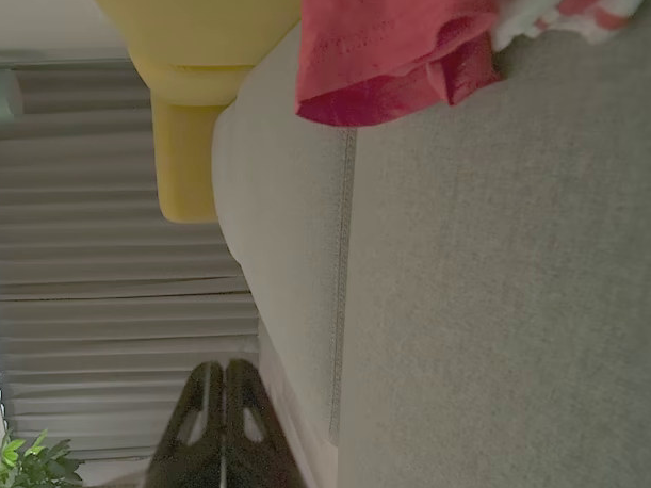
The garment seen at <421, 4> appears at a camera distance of 180 mm.
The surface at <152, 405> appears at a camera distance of 3750 mm.
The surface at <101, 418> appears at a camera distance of 3680 mm.
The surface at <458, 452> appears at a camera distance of 219 mm.
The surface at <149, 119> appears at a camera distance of 3424 mm.
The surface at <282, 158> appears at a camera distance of 712 mm.
